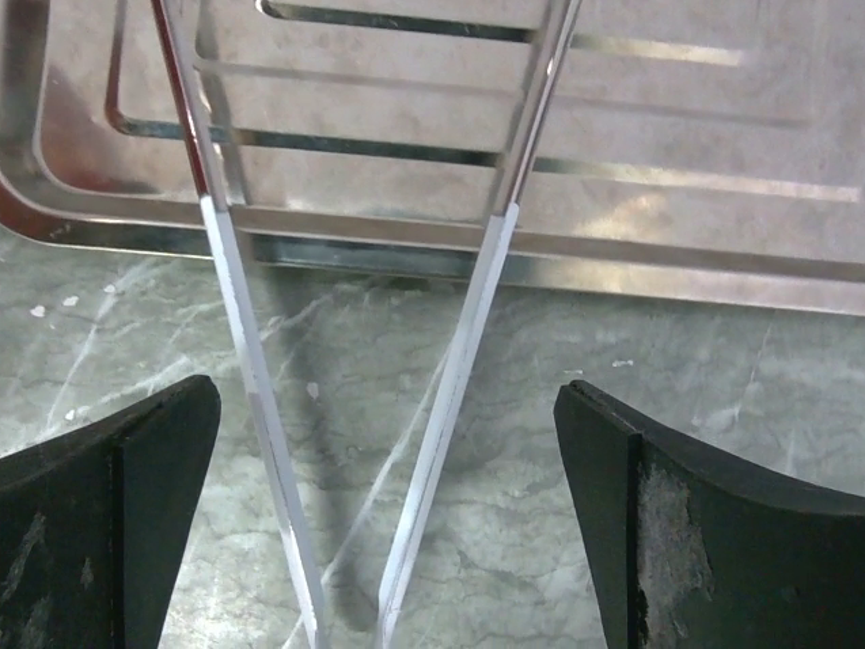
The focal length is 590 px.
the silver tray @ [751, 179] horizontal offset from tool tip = 12.4 cm right.
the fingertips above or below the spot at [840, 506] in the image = Above.
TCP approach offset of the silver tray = 8.5 cm.
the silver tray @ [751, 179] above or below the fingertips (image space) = Above.
